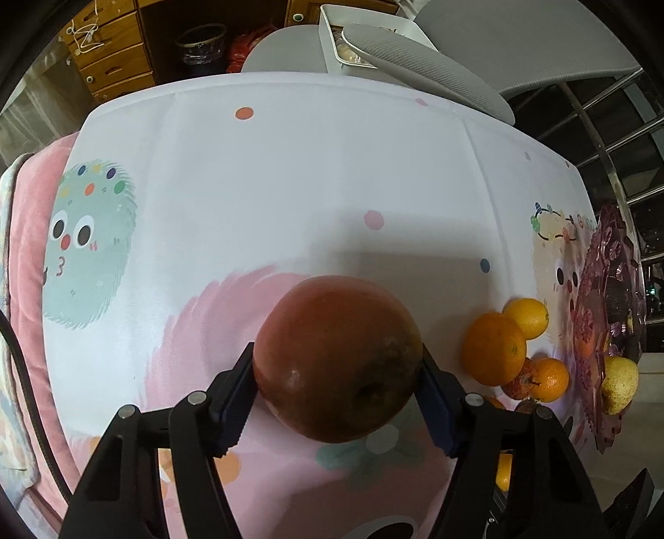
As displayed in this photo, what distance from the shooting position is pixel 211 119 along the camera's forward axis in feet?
0.462

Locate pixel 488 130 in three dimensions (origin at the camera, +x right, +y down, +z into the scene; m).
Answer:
(0.159, -0.145, 0.203)

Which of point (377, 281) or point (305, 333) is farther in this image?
point (377, 281)

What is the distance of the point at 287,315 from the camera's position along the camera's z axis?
82mm

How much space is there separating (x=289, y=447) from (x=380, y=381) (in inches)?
3.17

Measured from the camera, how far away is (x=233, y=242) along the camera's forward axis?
130 millimetres

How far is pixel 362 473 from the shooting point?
0.392 ft

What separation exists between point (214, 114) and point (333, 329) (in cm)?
16.2

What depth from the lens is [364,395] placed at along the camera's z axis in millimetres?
77

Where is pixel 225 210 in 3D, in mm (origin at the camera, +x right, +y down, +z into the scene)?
(-59, -33, 132)

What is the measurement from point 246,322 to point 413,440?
0.123m

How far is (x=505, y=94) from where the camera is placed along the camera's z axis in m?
0.266

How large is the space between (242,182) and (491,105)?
27.9 cm

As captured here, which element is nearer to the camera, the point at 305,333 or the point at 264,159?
the point at 305,333

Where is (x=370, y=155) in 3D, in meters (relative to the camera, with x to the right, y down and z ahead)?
(0.025, -0.076, 0.160)

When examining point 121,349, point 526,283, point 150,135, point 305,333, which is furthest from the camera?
point 526,283

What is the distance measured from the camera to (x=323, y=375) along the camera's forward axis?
72 mm

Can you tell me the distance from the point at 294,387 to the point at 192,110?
0.186 meters

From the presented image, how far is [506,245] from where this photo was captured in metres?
0.175

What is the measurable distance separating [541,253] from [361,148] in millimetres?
191

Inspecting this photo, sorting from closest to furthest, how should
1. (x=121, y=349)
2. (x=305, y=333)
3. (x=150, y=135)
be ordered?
(x=305, y=333) → (x=121, y=349) → (x=150, y=135)

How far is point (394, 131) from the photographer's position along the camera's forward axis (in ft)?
0.556

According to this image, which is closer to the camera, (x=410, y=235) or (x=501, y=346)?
(x=501, y=346)
